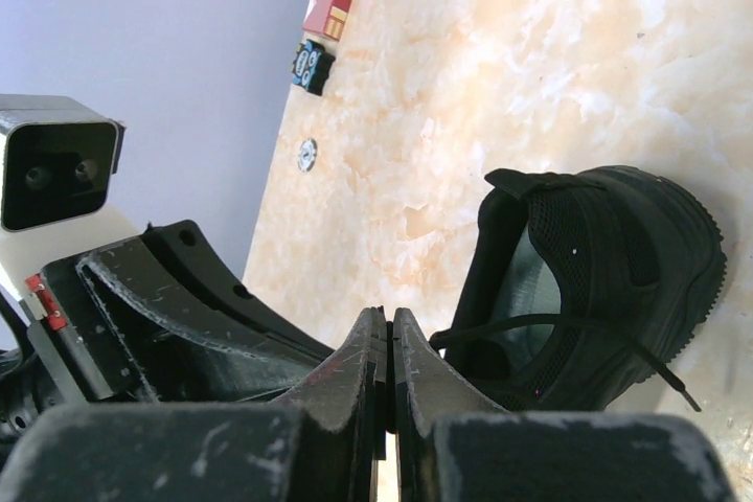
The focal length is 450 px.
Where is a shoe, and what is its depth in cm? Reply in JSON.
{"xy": [596, 276], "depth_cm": 16.9}
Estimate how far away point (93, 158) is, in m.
0.173
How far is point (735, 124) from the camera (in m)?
0.213
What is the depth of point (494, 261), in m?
0.205
